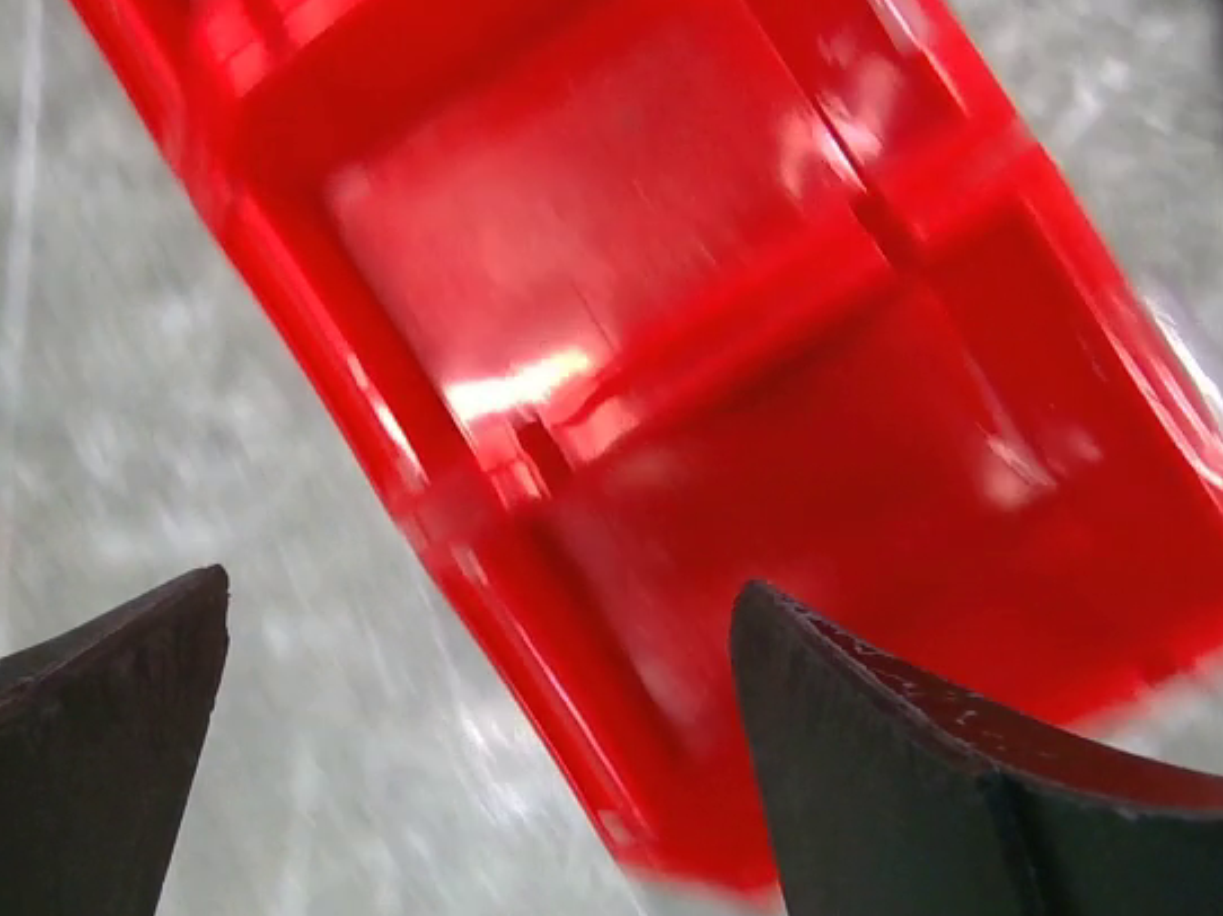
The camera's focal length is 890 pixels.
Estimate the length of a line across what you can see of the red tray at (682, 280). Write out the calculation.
Physical span ≈ 17.6 cm
Edges: (364, 463), (987, 73)
Span in pixels = √((987 - 364)² + (463 - 73)²) = 735 px
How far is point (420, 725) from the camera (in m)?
0.303
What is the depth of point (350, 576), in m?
0.301
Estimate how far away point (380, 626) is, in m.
0.301
